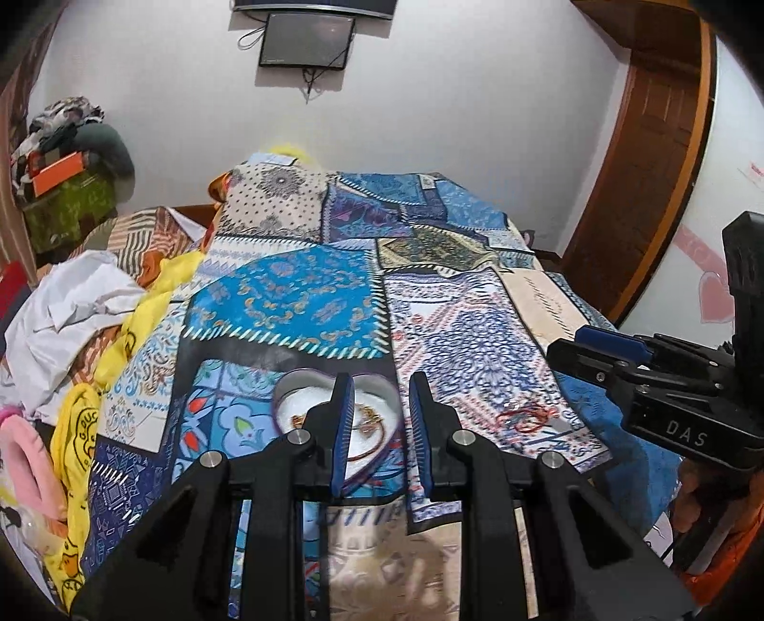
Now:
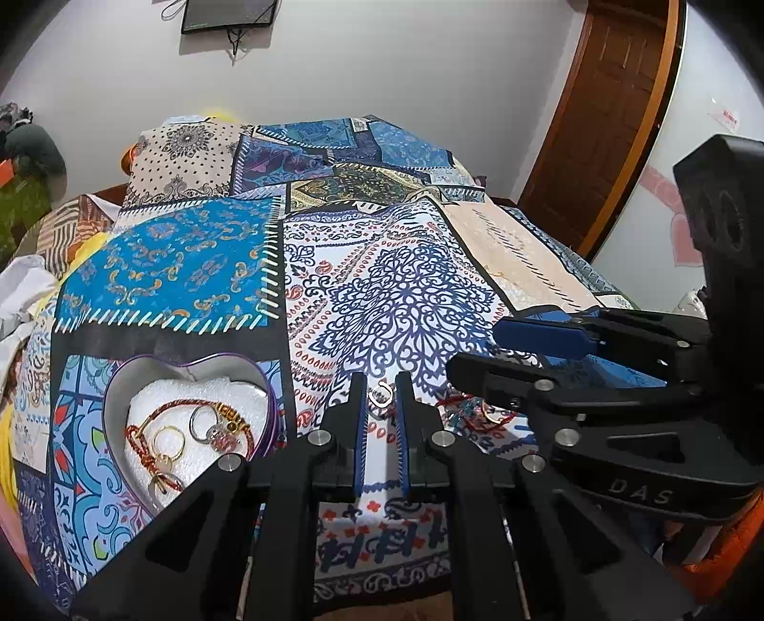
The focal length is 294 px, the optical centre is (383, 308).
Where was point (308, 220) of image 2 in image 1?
[403, 280]
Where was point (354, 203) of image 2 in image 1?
[435, 268]
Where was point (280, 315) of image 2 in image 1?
[389, 351]
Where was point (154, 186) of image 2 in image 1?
[249, 219]
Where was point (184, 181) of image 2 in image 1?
[279, 220]
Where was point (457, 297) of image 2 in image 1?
[512, 350]
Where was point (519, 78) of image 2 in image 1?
[569, 133]
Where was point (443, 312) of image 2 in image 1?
[503, 359]
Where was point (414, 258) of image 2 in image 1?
[485, 320]
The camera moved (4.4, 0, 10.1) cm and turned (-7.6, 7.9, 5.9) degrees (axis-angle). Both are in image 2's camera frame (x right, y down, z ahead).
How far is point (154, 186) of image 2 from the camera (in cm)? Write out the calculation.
Match in image 1: (249, 219)
Lens distortion: too large to triangulate
Depth ≈ 37.1 cm
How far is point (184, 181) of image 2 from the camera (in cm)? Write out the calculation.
Match in image 1: (279, 220)
Lens distortion: too large to triangulate
Depth ≈ 39.1 cm
